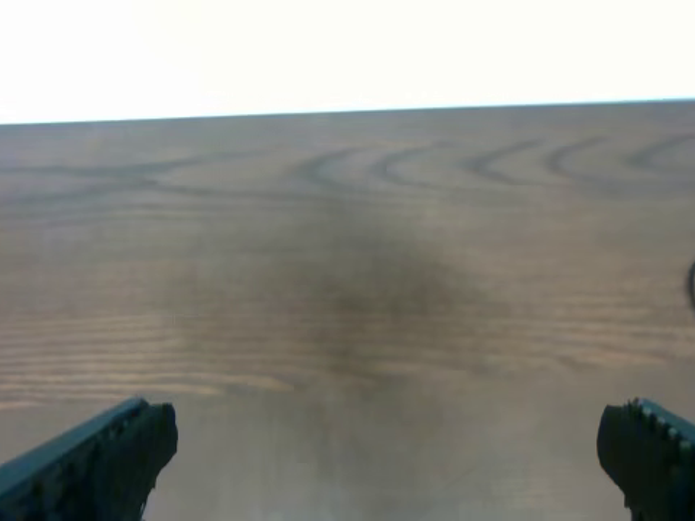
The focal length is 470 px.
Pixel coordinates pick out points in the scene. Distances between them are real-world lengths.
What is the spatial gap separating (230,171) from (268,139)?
0.207 ft

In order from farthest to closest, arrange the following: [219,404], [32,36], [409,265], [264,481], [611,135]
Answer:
[611,135], [32,36], [409,265], [219,404], [264,481]

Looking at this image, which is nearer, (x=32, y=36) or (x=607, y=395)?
(x=607, y=395)

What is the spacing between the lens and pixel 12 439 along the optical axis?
414mm

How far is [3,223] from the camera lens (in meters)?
0.534

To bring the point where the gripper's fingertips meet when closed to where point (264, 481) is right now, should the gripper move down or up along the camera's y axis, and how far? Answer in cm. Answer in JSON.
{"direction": "down", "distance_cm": 14.3}

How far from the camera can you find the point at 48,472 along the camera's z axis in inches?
2.62

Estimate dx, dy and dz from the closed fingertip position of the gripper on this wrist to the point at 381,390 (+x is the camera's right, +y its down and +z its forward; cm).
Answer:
(2.3, 8.1, 31.9)

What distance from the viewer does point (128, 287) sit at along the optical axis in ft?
1.587

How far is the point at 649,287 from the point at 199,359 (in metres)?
0.443

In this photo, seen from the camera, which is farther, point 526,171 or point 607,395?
point 526,171

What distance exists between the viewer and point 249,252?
497 mm

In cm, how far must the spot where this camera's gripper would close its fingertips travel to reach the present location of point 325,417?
32.7

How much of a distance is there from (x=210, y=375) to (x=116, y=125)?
1.180 feet

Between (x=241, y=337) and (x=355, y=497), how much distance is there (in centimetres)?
17.4

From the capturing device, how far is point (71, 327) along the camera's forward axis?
46.4cm

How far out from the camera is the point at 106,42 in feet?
1.701

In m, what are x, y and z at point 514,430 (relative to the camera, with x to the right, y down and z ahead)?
(0.142, 0.145, 0.388)

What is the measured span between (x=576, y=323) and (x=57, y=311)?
0.499 meters

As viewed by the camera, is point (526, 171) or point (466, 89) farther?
point (466, 89)

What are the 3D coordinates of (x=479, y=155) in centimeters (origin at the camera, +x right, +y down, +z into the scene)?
(15.9, -12.5, 54.9)

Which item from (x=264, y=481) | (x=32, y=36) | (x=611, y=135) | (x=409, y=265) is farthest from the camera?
(x=611, y=135)

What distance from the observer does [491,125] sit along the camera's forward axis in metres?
0.576

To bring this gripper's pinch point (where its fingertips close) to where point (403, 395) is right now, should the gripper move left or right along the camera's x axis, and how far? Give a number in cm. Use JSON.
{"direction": "right", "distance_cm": 4.2}

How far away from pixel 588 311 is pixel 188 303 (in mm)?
388

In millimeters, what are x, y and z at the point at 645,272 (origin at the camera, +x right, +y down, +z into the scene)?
(306, 13, 456)

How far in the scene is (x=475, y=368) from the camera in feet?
1.371
